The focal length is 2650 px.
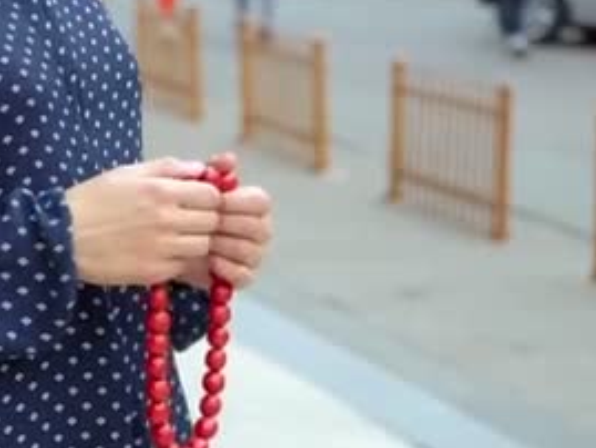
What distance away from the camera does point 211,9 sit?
23.0 metres

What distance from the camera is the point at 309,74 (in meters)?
13.5

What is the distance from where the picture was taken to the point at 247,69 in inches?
552

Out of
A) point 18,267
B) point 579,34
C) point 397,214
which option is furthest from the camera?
point 579,34

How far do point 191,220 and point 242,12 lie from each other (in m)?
17.3

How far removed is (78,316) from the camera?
7.66 feet

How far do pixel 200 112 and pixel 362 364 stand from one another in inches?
270

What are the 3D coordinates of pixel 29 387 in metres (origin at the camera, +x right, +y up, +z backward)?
(-0.23, -0.14, -2.31)

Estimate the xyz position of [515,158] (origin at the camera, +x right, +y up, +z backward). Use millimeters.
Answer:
(1103, 332, -13493)

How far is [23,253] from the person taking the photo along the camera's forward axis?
2224 mm

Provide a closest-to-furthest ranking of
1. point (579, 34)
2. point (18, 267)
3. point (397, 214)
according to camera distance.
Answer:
point (18, 267) < point (397, 214) < point (579, 34)

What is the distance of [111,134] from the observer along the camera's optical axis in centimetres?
240

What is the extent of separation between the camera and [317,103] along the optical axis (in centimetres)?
1287

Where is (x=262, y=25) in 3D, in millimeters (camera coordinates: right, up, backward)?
(-260, 1452, -19413)

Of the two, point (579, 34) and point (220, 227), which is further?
point (579, 34)

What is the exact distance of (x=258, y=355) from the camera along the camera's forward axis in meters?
8.24

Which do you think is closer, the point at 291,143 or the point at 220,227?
the point at 220,227

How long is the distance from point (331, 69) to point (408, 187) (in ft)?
18.2

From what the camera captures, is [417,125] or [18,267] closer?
[18,267]

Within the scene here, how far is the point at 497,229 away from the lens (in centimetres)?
1115

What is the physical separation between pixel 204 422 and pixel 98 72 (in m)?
0.34

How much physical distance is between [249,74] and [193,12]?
4.33 ft

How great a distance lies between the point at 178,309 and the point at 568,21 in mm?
17865
